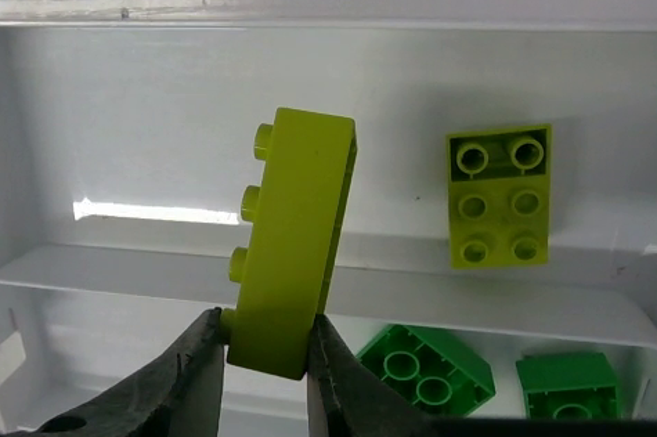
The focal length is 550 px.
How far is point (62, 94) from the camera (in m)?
0.214
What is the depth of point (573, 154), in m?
0.184
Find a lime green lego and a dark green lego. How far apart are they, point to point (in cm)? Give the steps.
Lime green lego: pixel (500, 168), depth ≈ 17.5 cm
Dark green lego: pixel (437, 375), depth ≈ 20.3 cm
Offset in the image plane ≈ 7.4 cm
Depth offset = 20.3 - 17.5 = 2.8 cm
Distance = sqrt(offset in the image plane^2 + depth offset^2) = sqrt(7.4^2 + 2.8^2) = 7.9 cm
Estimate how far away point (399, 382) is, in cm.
21.2
